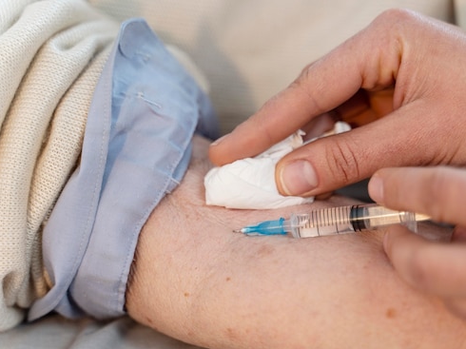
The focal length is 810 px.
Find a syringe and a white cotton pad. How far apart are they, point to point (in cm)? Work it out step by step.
Syringe: at (335, 222), depth ≈ 35.7 cm
White cotton pad: at (252, 180), depth ≈ 37.3 cm
Difference across the image ≈ 4.1 cm
Depth difference = 37.3 - 35.7 = 1.6 cm
Distance = √(difference across the image² + depth difference²) = √(4.1² + 1.6²) = 4.4 cm
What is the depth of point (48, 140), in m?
0.366
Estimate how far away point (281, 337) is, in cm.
33.4
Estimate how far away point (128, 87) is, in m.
0.382
